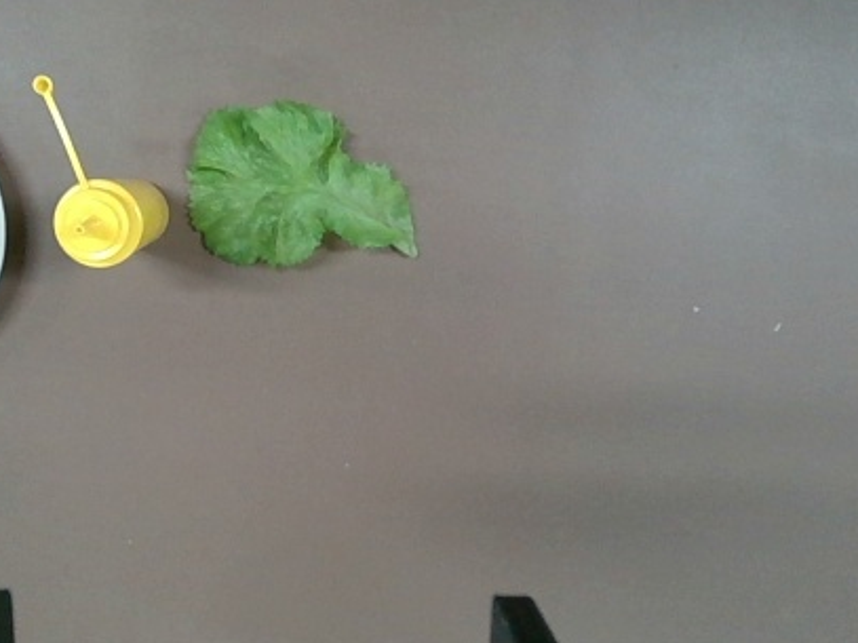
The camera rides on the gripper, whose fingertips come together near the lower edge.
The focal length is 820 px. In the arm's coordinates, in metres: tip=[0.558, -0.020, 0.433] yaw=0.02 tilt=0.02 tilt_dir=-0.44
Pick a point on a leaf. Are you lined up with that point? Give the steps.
Leaf: at (277, 186)
Where the gripper would land: (280, 325)
Gap right in the picture ≈ 0.000 m
Gap up in the picture ≈ 0.099 m
Picture right, in the arm's axes = (cos(yaw), sin(yaw)) = (cos(0.02), sin(0.02)) = (1.000, 0.020)
Picture up, in the arm's axes = (-sin(yaw), cos(yaw)) = (-0.020, 1.000)
Move = gap right × picture right + gap up × picture up = 0.000 × (1.000, 0.020) + 0.099 × (-0.020, 1.000) = (-0.002, 0.099) m
Goal = tip + move = (0.558, -0.020) + (-0.002, 0.099) = (0.556, 0.079) m
Distance to move = √((-0.002)² + 0.099²) = 0.099 m
Lined up (within 0.02 m)? 0.099 ≥ 0.02, so no
